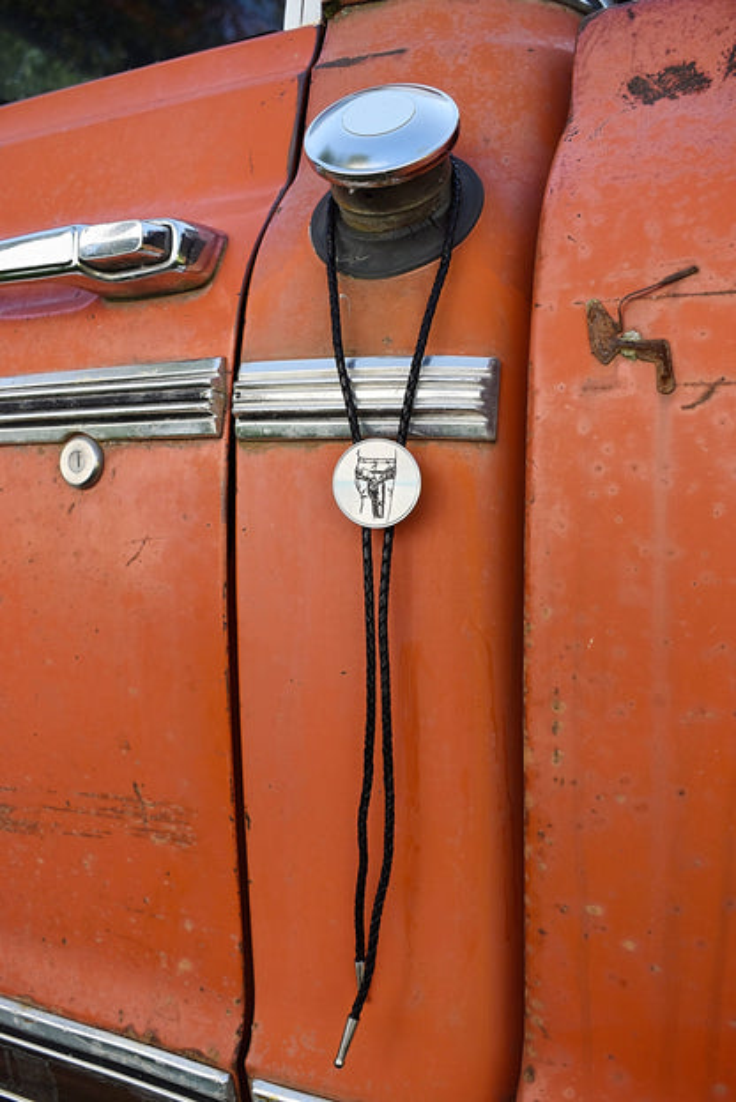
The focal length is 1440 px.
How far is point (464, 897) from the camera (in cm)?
69.3
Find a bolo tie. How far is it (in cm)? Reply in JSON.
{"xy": [375, 508], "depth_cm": 68.2}
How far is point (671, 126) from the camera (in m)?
0.679
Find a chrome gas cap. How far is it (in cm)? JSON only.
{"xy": [383, 135], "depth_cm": 68.3}
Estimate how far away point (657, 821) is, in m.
0.649
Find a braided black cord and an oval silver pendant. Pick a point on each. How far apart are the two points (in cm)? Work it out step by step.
Braided black cord: at (383, 602), depth ≈ 68.2 cm
Oval silver pendant: at (377, 483), depth ≈ 68.2 cm
Difference across the image ≈ 5.6 cm
Depth difference = 68.2 - 68.2 = 0.0 cm
Distance = sqrt(difference across the image^2 + depth difference^2) = sqrt(5.6^2 + 0.0^2) = 5.6 cm
